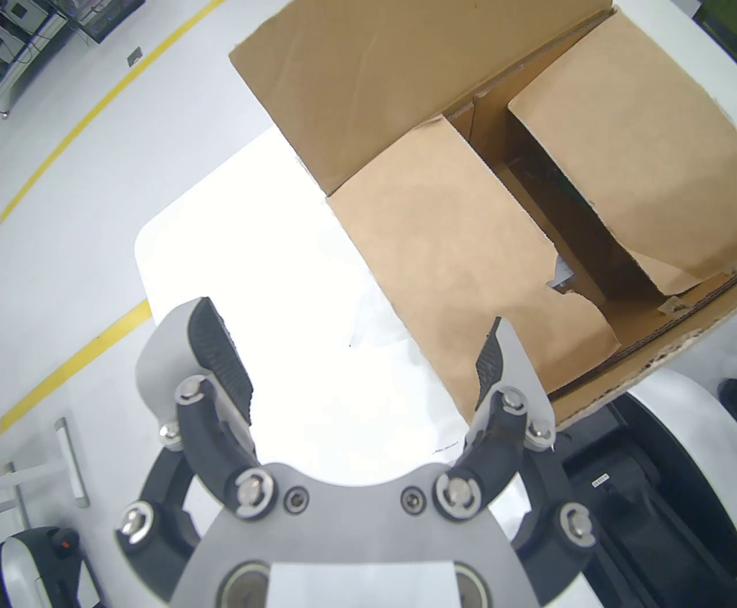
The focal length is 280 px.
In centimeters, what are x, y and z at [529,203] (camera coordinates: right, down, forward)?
(22.1, -13.3, 34.8)

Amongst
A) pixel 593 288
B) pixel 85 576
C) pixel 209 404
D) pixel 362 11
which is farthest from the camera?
pixel 85 576

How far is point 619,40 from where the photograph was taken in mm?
204

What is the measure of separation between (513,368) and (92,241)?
2.01m

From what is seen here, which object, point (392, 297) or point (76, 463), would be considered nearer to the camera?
point (392, 297)

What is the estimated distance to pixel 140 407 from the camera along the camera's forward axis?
3.940 ft

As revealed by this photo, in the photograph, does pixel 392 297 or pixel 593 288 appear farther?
pixel 593 288

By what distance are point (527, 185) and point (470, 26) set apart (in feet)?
0.72

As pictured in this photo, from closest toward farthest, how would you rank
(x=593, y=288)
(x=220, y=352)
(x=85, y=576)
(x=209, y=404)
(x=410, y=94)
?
1. (x=209, y=404)
2. (x=220, y=352)
3. (x=410, y=94)
4. (x=593, y=288)
5. (x=85, y=576)

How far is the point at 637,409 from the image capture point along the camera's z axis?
535mm

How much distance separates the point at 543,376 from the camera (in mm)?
188

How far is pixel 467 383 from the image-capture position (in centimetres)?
20.4

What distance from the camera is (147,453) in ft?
3.83

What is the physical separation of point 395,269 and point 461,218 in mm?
64

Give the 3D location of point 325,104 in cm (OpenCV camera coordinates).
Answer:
(-2.6, -15.7, 20.9)

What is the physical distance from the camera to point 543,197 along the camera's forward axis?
344 millimetres

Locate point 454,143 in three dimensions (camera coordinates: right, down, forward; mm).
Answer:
(78, -132, 219)

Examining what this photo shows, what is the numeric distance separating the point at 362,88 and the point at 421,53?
5.0 centimetres

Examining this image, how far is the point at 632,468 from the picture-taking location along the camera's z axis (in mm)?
553

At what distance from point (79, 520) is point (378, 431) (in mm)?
1948

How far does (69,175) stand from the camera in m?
1.52

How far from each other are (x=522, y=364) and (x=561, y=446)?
716mm

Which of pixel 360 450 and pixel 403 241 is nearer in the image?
pixel 403 241
